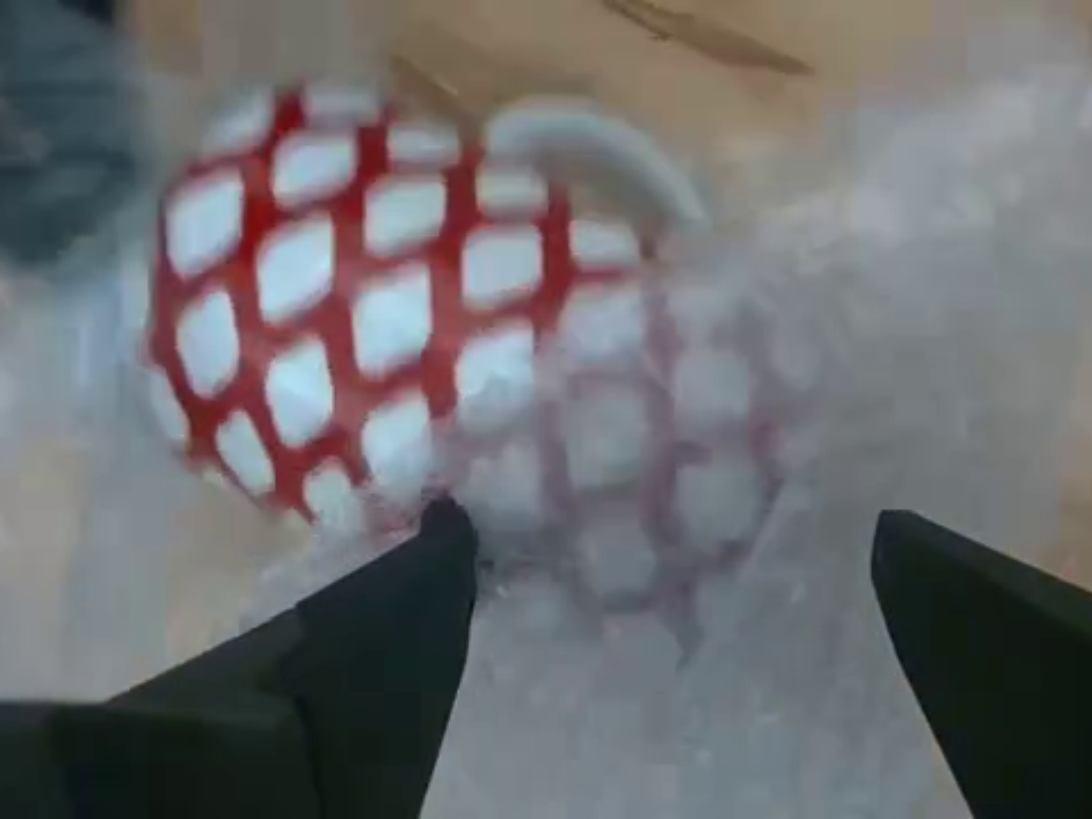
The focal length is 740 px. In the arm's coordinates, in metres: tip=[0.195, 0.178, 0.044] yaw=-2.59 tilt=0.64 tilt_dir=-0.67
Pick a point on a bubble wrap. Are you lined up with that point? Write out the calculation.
Bubble wrap: pixel (877, 342)
Where the gripper would land if it went straight down: (721, 555)
Offset right in the image ≈ 0.038 m
Offset up in the image ≈ 0.048 m
Image right, in the arm's axes = (cos(yaw), sin(yaw)) = (cos(-2.59), sin(-2.59)) = (-0.852, -0.524)
Image up, in the arm's axes = (-sin(yaw), cos(yaw)) = (0.524, -0.852)
Move = offset right × image right + offset up × image up = 0.038 × (-0.852, -0.524) + 0.048 × (0.524, -0.852) = (-0.007, -0.061) m
Goal = tip + move = (0.195, 0.178) + (-0.007, -0.061) = (0.188, 0.117) m
Distance to move = √((-0.007)² + (-0.061)²) = 0.061 m
Lined up (within 0.02 m)? 0.061 ≥ 0.02, so no
